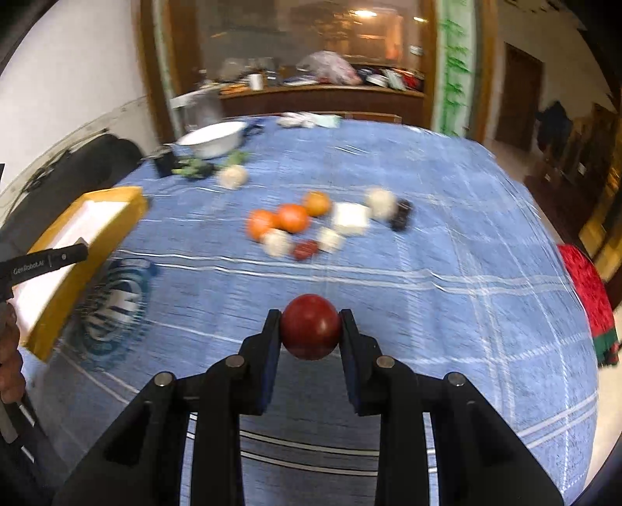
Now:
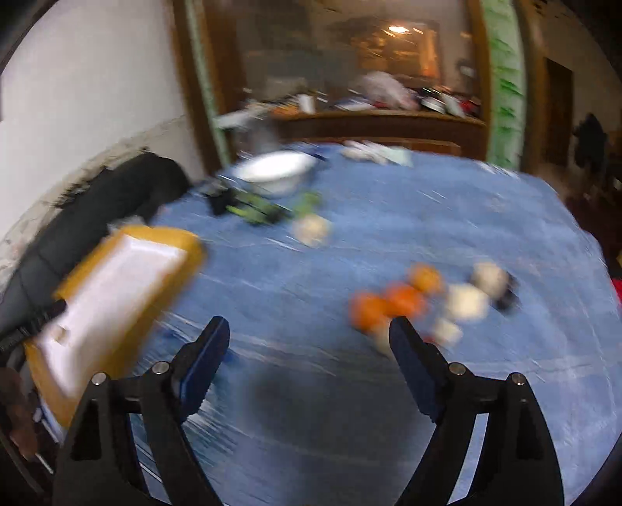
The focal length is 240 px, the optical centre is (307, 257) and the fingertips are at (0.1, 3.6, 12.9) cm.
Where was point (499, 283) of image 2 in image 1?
[390, 206]
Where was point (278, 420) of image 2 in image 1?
[183, 309]
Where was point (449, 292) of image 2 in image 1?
[335, 210]
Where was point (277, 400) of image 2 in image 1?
[183, 295]
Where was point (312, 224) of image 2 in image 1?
[233, 172]
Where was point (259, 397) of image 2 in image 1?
[170, 294]
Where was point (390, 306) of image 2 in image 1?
[277, 220]
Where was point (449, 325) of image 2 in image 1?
[335, 236]
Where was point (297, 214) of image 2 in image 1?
[224, 167]
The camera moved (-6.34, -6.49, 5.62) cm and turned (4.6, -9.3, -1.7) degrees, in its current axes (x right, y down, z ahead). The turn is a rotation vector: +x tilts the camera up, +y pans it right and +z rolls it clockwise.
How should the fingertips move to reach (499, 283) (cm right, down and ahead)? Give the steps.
In image 1: (390, 206)
Lens distortion: too large to triangulate
Depth ≈ 18.9 cm
Right of the camera ≈ 19.9 cm
Down from the camera ≈ 2.8 cm
Offset = (right, down, depth) − fingertips = (19.9, 2.8, 18.9) − (0.1, 3.6, 12.9) = (19.8, -0.8, 6.0) cm
Would the fingertips close on that exact spot? no
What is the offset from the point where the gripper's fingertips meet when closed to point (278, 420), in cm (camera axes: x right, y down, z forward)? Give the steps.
In image 1: (183, 309)
Lens distortion: too large to triangulate
Depth ≈ 15.5 cm
Right of the camera ≈ -2.3 cm
Down from the camera ≈ 12.7 cm
Offset = (right, down, depth) − fingertips = (-2.3, 12.7, 15.5) − (0.1, 3.6, 12.9) = (-2.4, 9.1, 2.6) cm
Would the fingertips close on that exact spot? no
